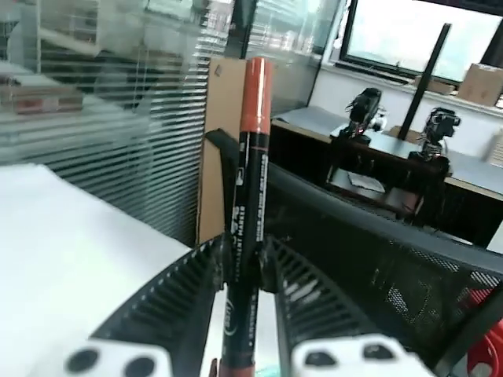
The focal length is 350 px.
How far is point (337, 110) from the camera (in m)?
1.875
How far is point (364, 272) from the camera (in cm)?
48.9
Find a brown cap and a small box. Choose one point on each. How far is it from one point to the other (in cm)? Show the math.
Brown cap: at (255, 115), depth ≈ 14.5 cm
Small box: at (481, 88), depth ≈ 159.1 cm
Offset in the image plane ≈ 108.0 cm
Depth offset = 159.1 − 14.5 = 144.6 cm
Straight-line distance = √(offset in the image plane² + depth offset²) = √(108.0² + 144.6²) = 180.5 cm
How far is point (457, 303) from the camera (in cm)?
45.5
